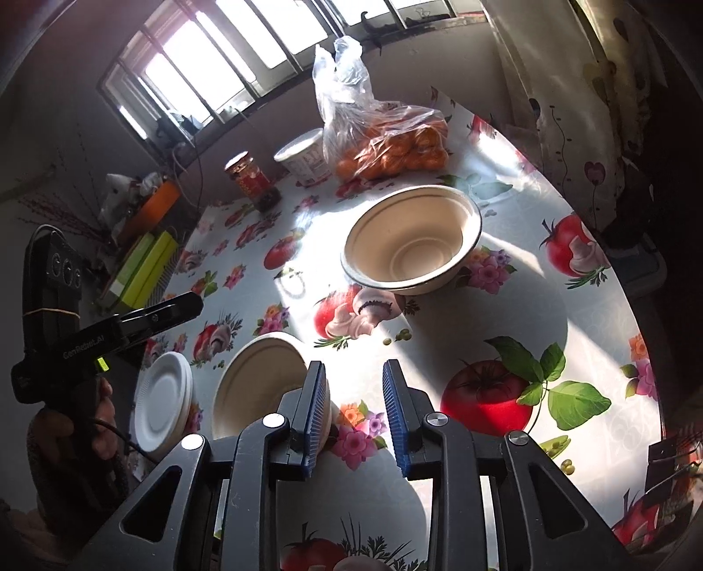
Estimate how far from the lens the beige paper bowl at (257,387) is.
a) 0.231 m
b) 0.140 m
a
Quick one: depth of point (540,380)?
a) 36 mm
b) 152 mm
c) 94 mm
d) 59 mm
b
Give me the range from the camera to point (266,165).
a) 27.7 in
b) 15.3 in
a
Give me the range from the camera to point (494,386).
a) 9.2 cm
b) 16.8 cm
b
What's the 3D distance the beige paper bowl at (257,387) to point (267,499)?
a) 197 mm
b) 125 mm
a
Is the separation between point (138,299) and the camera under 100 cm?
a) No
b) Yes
b
